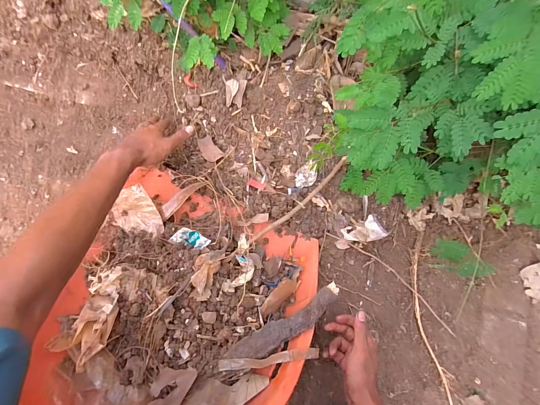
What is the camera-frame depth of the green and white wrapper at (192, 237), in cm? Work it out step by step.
Edges: (173, 234), (209, 243)
Actual size parallel to the image plane ≈ 6.4 cm
Apparent size = √((209 - 173)² + (243 - 234)²) = 37 px
Focal length ≈ 280 px
Depth = focal length × actual size / apparent size = 280 × 6.4 / 37 = 48.4 cm
